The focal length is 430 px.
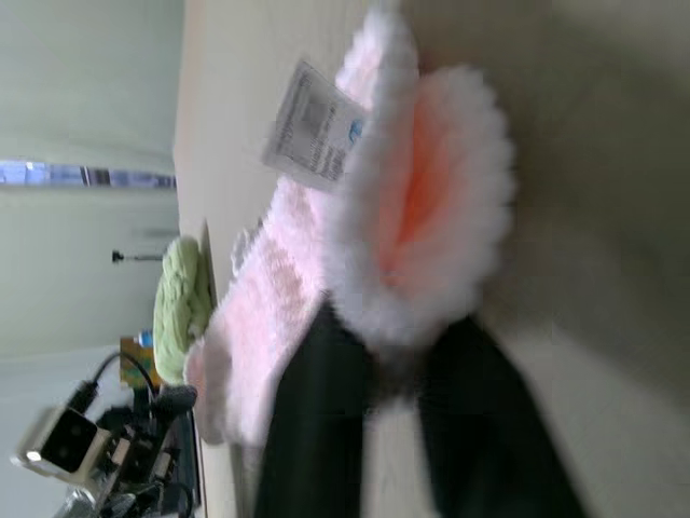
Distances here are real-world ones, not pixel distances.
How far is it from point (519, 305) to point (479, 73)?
53mm

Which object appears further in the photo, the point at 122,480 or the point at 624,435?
the point at 122,480

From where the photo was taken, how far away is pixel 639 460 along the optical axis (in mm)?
76

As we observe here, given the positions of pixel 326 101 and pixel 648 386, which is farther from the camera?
pixel 326 101

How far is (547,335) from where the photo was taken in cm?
8.8

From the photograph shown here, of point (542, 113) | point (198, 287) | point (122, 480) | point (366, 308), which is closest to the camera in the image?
point (366, 308)

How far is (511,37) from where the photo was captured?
94 millimetres

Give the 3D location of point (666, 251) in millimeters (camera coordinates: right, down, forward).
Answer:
(55, -1, 70)

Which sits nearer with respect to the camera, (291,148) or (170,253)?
(291,148)

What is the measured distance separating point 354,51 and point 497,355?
11.7 cm

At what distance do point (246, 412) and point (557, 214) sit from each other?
0.835 ft

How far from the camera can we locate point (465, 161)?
0.089 metres

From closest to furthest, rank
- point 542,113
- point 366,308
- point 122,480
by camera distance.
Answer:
point 366,308, point 542,113, point 122,480

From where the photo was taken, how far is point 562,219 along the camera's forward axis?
8.4cm

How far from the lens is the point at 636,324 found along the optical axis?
0.075m

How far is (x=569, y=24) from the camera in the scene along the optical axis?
0.274 feet

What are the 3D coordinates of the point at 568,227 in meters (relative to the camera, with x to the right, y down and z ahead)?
(0.045, -0.006, 0.084)

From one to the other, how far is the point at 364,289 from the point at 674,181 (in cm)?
5.4

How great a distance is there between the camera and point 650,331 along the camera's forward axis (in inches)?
2.87

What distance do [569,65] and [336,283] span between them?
6.4cm

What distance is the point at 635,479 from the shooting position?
77 mm

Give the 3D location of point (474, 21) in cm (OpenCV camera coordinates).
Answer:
(3.3, -5.7, 10.3)
